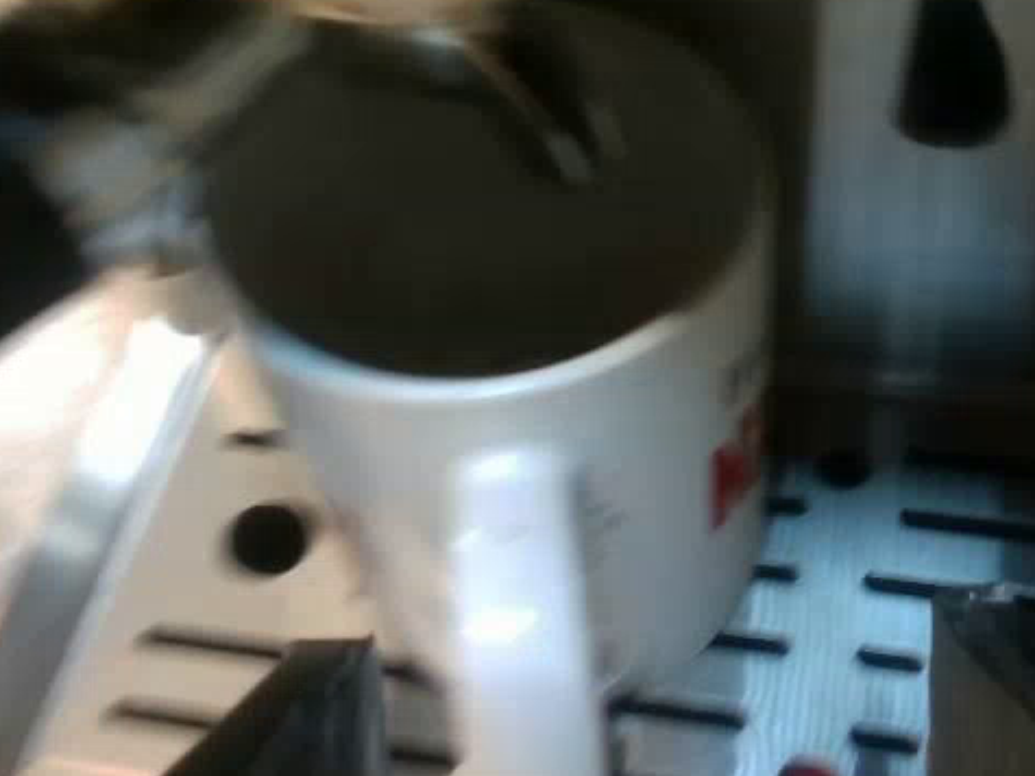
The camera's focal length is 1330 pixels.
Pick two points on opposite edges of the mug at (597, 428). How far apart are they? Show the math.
True span: about 6.7 cm
Opposite edges: (339, 517), (764, 371)
Apparent span = sqrt((764 - 339)^2 + (517 - 371)^2) = 449 px
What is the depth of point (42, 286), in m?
0.128
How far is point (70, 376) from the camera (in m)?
0.312
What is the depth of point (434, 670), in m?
0.242
